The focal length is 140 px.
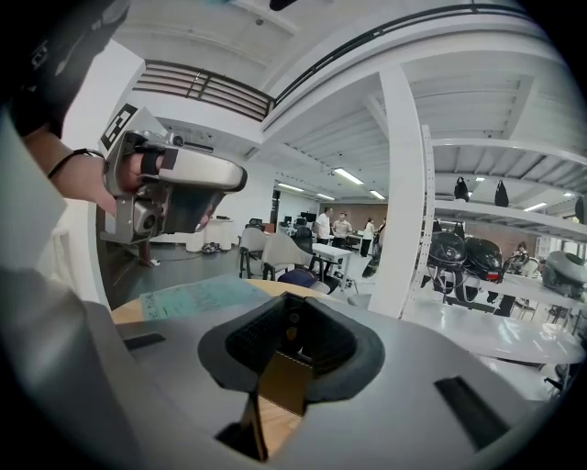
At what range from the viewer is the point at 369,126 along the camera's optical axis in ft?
5.951

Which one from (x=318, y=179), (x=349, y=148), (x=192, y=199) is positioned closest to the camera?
(x=192, y=199)

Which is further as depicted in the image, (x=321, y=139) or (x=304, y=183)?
(x=304, y=183)

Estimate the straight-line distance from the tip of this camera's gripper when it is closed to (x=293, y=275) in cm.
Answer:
93.6

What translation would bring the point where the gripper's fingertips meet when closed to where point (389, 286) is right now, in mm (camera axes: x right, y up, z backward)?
(642, -312, -675)

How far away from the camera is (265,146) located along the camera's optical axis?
103.29 inches

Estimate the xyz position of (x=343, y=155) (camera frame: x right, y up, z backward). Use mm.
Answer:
(1209, 1880, -3036)

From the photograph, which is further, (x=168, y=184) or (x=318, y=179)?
(x=318, y=179)

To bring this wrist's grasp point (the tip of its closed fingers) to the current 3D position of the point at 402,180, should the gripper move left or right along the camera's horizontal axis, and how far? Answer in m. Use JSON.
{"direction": "right", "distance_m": 0.695}

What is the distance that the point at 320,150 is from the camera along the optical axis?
2971mm

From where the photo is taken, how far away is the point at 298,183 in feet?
16.478

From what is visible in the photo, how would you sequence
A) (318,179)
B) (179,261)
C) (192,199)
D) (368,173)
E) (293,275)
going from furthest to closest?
(318,179) > (368,173) > (179,261) > (293,275) > (192,199)

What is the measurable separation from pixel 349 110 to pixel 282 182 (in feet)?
11.063

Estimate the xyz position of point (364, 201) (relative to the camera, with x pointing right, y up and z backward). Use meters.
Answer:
(2.697, 1.177, -4.902)

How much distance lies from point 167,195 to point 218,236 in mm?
3637

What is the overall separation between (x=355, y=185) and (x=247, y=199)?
3796 millimetres

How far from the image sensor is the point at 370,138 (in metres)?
2.132

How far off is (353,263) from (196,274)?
414.6 cm

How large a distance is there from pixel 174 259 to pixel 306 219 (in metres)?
4.363

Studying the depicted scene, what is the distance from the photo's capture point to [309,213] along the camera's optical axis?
563.9 cm

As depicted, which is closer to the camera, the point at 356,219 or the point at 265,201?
the point at 265,201

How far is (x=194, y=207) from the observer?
0.148 m

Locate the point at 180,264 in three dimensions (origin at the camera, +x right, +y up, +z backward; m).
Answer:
(-2.176, -0.624, -2.166)

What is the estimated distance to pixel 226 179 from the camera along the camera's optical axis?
0.120m

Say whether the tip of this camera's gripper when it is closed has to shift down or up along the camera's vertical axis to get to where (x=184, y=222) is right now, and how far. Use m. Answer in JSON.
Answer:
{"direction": "up", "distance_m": 0.066}

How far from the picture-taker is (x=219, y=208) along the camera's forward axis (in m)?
3.460

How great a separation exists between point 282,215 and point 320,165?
2.266 meters
